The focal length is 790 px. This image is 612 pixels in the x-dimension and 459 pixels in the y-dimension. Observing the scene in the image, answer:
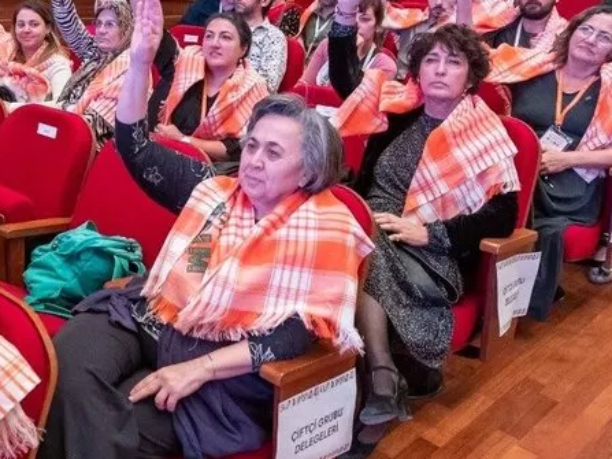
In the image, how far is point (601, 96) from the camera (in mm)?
2618

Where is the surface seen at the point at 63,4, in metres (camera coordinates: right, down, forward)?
(-1.03, -0.96, 3.22)

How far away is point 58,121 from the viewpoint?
2078 mm

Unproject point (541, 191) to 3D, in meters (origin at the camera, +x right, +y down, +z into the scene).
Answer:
(0.67, -0.12, 2.52)

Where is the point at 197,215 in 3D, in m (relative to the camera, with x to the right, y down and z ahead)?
(-0.21, -0.03, 1.54)

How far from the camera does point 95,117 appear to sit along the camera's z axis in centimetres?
245

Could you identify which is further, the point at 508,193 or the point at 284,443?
the point at 508,193

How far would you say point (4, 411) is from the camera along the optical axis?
2.90 feet

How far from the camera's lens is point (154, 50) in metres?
1.67

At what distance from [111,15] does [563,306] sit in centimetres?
186

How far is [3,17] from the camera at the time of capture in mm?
3600

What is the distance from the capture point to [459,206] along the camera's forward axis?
199cm

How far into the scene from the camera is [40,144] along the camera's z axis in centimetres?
209

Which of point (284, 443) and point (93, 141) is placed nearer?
point (284, 443)

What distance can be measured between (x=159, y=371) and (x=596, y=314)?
1.79 metres

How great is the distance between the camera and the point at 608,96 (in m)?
2.61

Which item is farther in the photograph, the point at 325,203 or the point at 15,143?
the point at 15,143

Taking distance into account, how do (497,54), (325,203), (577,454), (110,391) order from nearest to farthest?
(110,391), (325,203), (577,454), (497,54)

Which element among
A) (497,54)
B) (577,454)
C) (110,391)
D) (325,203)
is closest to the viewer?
(110,391)

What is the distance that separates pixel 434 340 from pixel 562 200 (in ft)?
2.88

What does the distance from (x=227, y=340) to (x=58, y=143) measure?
0.96 m

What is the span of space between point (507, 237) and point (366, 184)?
1.38ft

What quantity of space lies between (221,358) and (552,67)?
5.98 ft
